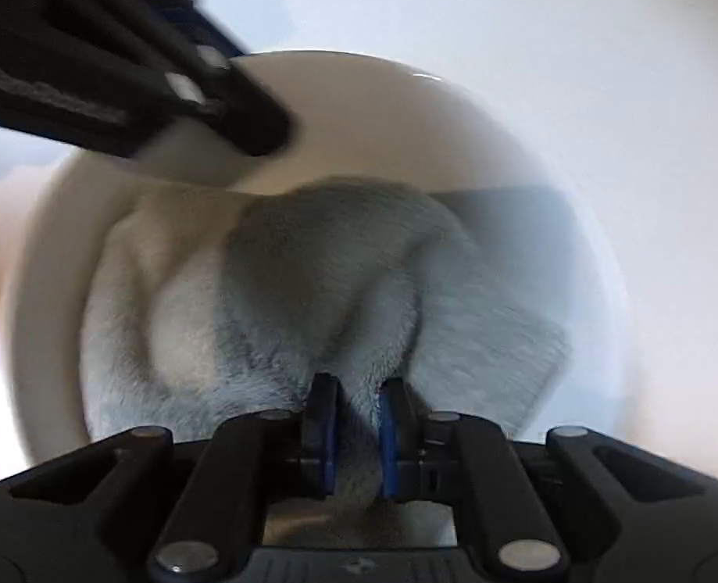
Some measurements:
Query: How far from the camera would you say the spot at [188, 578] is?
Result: 0.059 metres
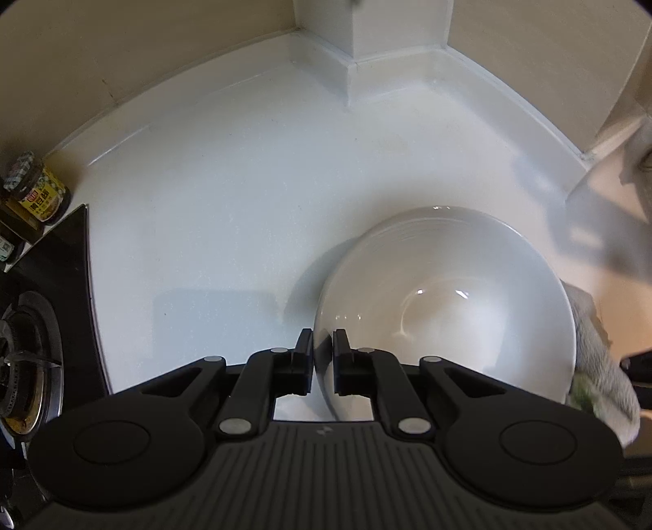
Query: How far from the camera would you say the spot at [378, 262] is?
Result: 0.169 metres
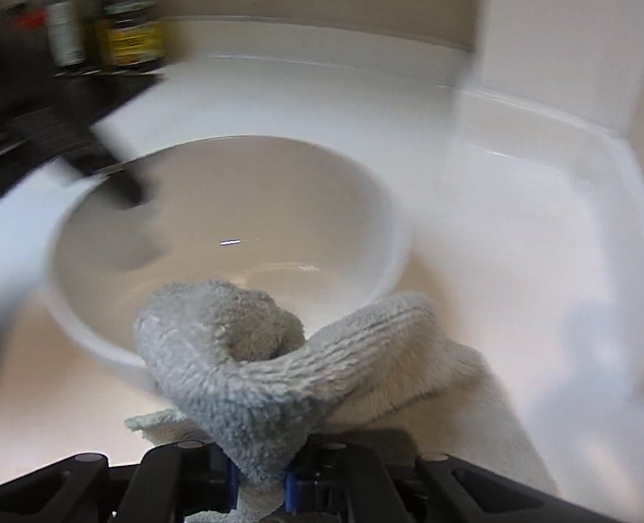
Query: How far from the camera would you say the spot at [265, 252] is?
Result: 0.258 metres
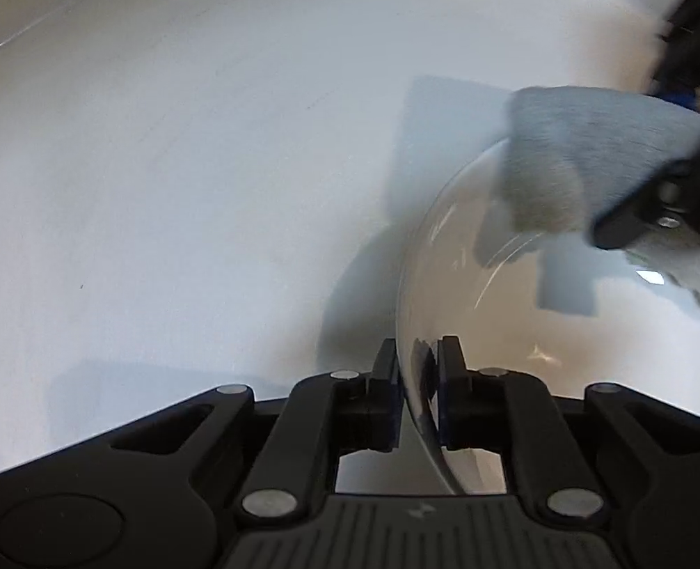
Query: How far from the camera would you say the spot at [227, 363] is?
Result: 0.189 metres
